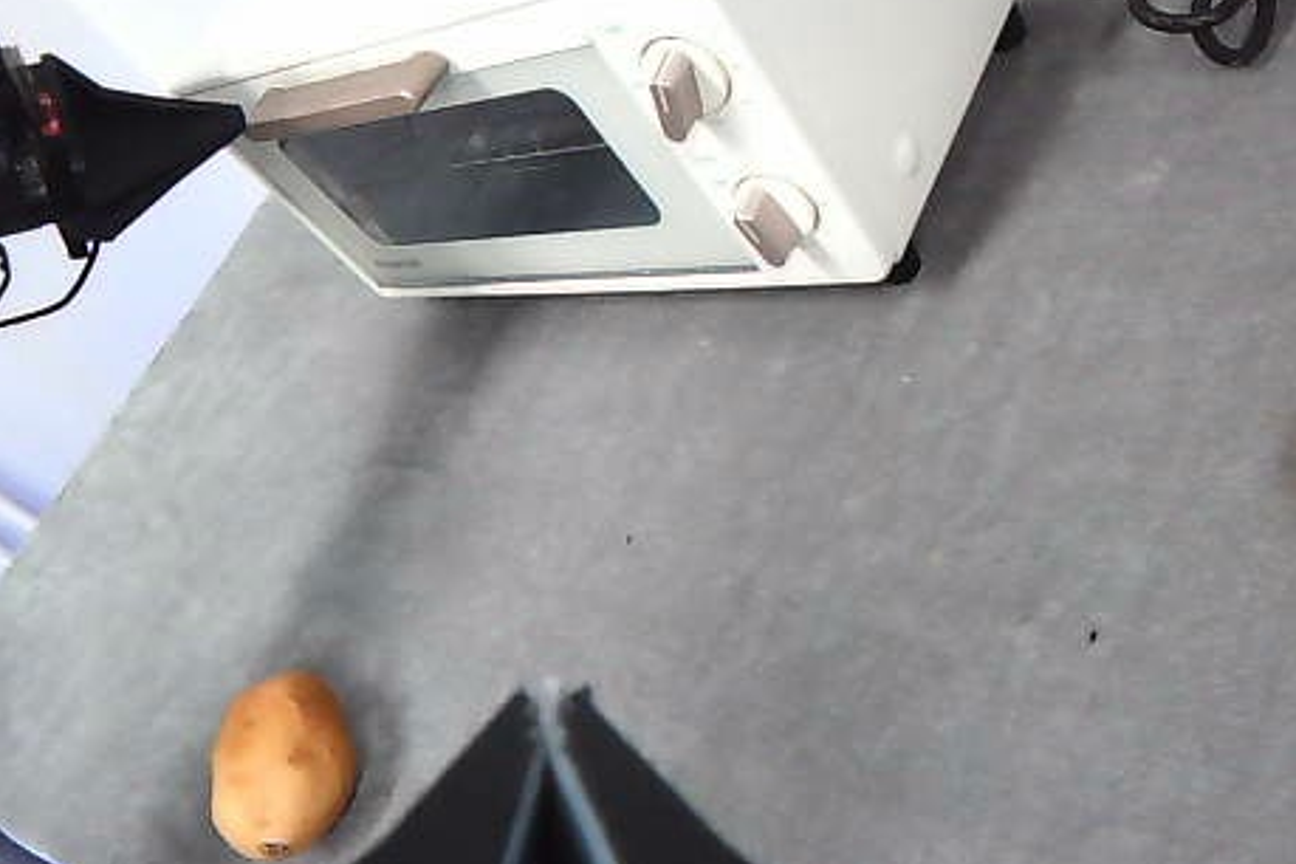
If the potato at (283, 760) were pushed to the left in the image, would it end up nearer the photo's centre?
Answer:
no
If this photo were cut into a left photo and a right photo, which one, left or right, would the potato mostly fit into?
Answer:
left
